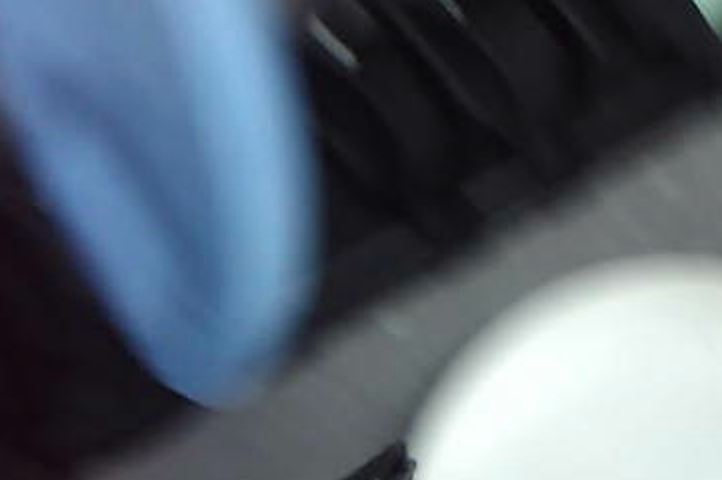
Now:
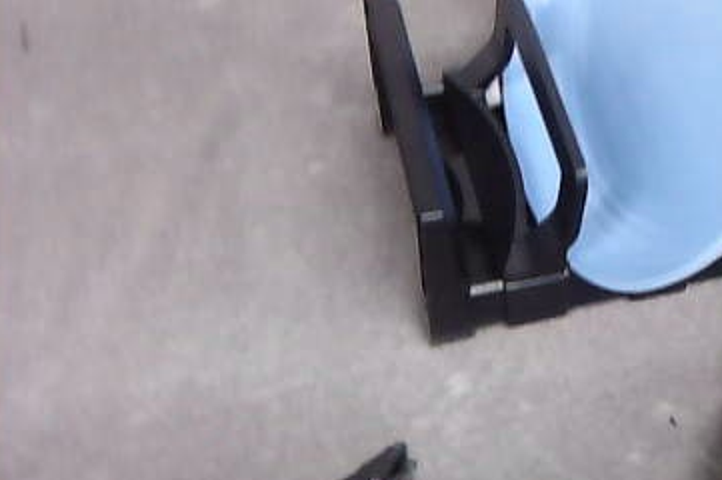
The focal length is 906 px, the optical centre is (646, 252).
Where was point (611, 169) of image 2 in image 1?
[188, 251]
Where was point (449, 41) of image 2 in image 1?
out of view
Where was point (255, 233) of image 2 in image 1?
out of view
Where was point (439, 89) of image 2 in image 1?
out of view
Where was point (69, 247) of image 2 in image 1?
out of view
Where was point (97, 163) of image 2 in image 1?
out of view
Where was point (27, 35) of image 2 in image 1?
out of view
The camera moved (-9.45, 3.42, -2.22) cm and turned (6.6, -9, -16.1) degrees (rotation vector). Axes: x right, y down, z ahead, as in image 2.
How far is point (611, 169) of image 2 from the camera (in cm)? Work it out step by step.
Match in image 1: (188, 251)
Lens distortion: small
Without the rotation = (188, 251) rotated by (-6.6, 9, 16.1) degrees = (356, 251)
Disparity in x = 356 − 611 = -255 px
Pixels from centre = 356 − 646 = -290 px
Depth = (focal length × move right − pixels from centre × move ahead) / disparity = (906 × (-9.45) − (-290) × (-2.22)) / (-255) = (-8561.7 − 643.8) / (-255) = -9205.5 / (-255) = 36.1 cm
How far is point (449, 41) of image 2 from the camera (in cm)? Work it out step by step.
Match in image 1: out of view, so can't triangulate
Depth by eye ≈ 44.0 cm
